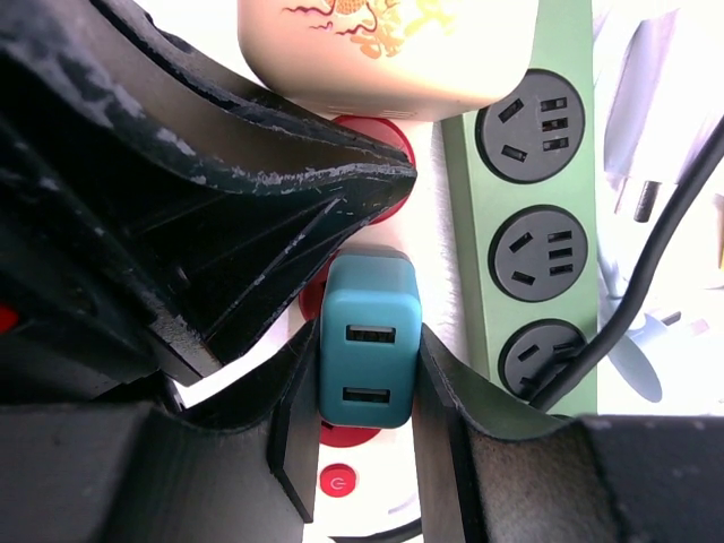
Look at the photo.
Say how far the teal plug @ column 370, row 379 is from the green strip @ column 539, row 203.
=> About 0.091 metres.
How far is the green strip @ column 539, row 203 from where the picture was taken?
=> About 0.159 metres.
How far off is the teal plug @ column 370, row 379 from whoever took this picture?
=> About 0.117 metres.
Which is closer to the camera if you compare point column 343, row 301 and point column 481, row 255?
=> Point column 343, row 301.
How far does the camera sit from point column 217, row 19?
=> About 0.158 metres.
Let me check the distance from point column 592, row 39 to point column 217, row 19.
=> About 0.129 metres.
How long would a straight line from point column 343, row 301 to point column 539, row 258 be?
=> About 0.086 metres.
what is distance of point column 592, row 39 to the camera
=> About 0.144 metres.
